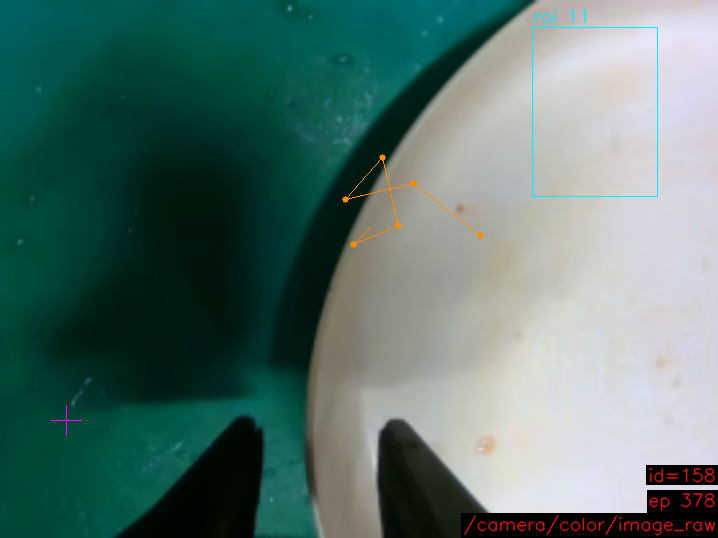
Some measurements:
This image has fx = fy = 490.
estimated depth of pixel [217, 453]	7.5 centimeters
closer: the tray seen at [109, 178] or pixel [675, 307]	the tray seen at [109, 178]
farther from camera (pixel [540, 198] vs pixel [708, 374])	pixel [708, 374]
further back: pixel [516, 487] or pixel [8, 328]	pixel [516, 487]
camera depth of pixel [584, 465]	13.5 centimeters
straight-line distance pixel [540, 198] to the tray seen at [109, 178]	9.3 centimeters
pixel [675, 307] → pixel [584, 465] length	4.8 centimeters
